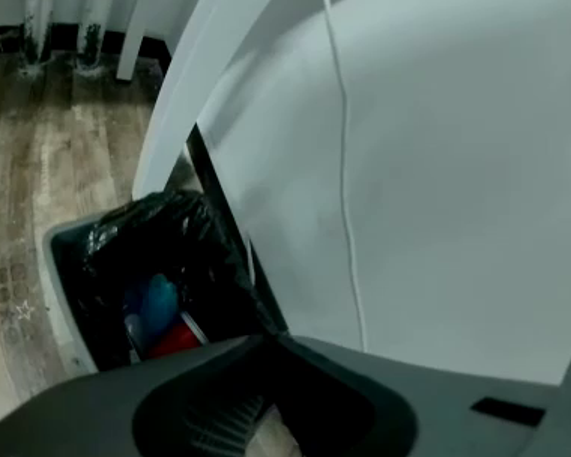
range to the point at column 343, row 158	33.1 cm
distance from camera to the point at column 379, row 215	31.8 cm
the point at column 347, row 190 z-depth	34.2 cm
distance from camera to the point at column 433, row 250	27.5 cm
